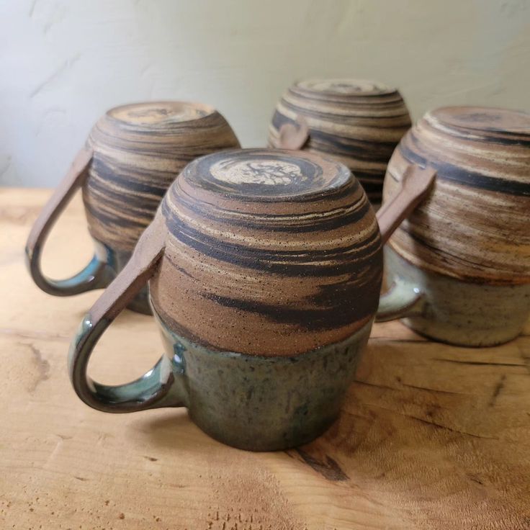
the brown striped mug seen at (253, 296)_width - 125 millimeters.
